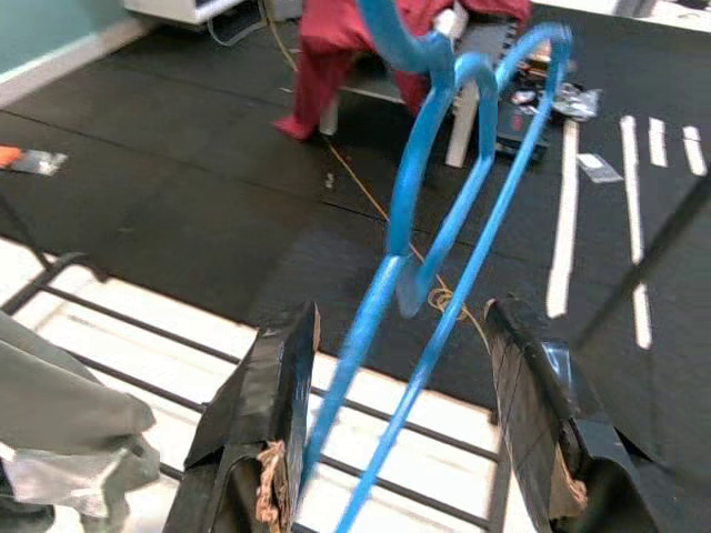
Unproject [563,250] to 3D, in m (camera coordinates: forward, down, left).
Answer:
(1.179, -0.033, -0.546)

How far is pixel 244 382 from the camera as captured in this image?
0.07m

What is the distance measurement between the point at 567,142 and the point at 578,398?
163.1cm

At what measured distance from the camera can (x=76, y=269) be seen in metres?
1.09

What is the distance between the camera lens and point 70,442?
1.127 ft

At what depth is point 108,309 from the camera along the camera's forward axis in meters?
1.00

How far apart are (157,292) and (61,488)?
0.76m

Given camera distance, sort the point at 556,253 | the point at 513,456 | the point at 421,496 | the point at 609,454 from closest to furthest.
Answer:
1. the point at 609,454
2. the point at 513,456
3. the point at 421,496
4. the point at 556,253

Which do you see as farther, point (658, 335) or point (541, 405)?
point (658, 335)

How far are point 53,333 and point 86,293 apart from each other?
0.369 feet

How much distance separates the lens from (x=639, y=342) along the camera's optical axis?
1011 mm

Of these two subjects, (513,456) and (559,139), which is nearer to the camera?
(513,456)

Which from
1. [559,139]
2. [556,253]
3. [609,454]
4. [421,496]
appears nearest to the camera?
[609,454]

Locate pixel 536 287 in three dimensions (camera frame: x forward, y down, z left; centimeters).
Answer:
(109.7, 5.9, -44.0)

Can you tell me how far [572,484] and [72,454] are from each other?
0.40 meters

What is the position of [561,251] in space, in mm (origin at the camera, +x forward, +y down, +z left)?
(1176, -30, -538)

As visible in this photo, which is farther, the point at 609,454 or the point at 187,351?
the point at 187,351

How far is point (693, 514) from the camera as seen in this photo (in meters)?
0.80

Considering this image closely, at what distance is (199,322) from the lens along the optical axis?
101.0 centimetres

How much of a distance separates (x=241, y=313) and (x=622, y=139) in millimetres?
1375

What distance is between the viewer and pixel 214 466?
6.4cm

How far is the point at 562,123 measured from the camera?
5.149 ft

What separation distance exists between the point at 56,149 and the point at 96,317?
2.247ft
